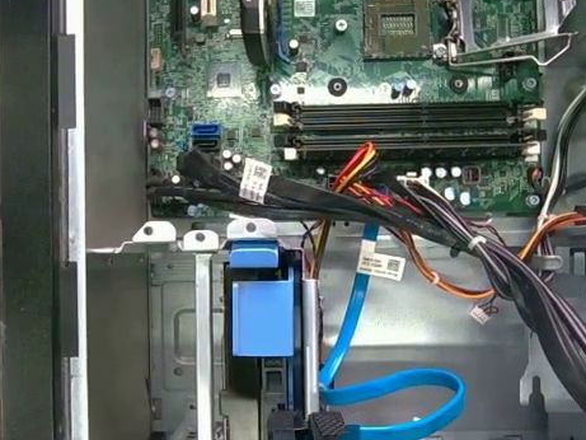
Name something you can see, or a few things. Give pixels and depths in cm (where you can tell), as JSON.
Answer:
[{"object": "light blue flat cable", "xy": [403, 378]}, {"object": "disk", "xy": [262, 312], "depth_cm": 17.4}, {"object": "green motherboard", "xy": [350, 46], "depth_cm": 32.3}]

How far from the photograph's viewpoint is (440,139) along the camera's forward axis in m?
0.308

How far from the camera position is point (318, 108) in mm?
312

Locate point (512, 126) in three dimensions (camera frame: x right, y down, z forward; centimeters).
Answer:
(13.3, -5.6, 31.3)

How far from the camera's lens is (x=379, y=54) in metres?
0.321

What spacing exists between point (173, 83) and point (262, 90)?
5.7 cm

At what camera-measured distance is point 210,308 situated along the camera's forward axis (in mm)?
177

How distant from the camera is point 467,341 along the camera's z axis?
12.90 inches

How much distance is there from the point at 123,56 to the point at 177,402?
0.211 meters

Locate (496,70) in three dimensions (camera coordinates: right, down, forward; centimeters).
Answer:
(12.6, -9.2, 32.1)

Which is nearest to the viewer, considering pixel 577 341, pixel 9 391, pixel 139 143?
pixel 9 391

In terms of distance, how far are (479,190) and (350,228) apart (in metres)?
0.082

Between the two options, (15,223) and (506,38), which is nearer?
(15,223)

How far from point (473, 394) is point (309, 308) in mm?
197

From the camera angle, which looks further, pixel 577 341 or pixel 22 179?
pixel 577 341

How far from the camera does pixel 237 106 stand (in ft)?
1.049

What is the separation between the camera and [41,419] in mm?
155

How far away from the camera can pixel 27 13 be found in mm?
163
